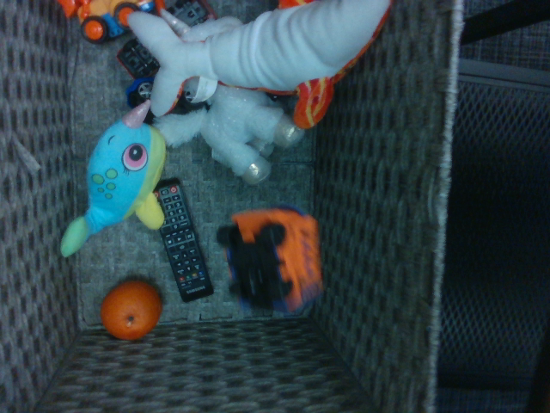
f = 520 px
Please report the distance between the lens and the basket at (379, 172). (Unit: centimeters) 49.6 centimeters
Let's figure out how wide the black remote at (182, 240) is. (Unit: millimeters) 40 millimeters
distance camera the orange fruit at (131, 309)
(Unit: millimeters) 623 millimeters
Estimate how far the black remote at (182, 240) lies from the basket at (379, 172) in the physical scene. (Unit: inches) 11.1 inches
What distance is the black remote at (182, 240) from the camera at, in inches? 25.9 inches
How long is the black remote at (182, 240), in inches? 6.2 inches
